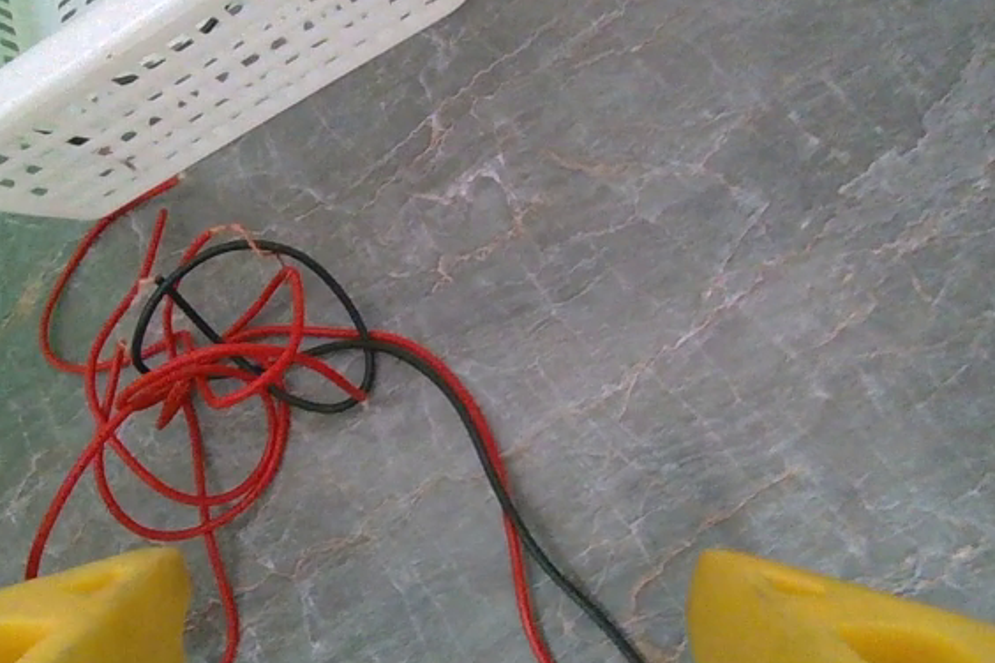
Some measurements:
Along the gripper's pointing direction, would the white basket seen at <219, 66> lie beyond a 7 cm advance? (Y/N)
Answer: Y
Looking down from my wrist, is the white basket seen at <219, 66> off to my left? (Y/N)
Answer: Y
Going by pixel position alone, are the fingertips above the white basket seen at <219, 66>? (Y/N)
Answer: N
